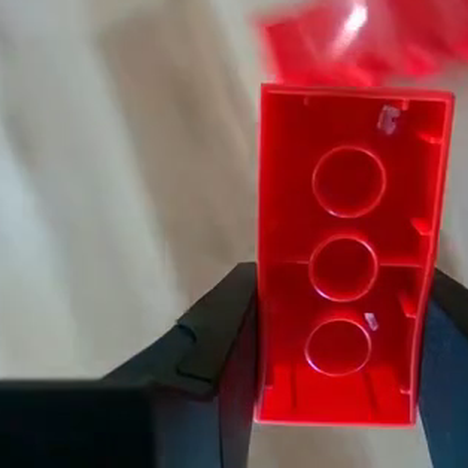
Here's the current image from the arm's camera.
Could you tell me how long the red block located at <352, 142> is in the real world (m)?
around 0.061 m

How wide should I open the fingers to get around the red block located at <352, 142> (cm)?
around 3.0 cm

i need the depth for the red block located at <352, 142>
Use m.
around 0.082 m

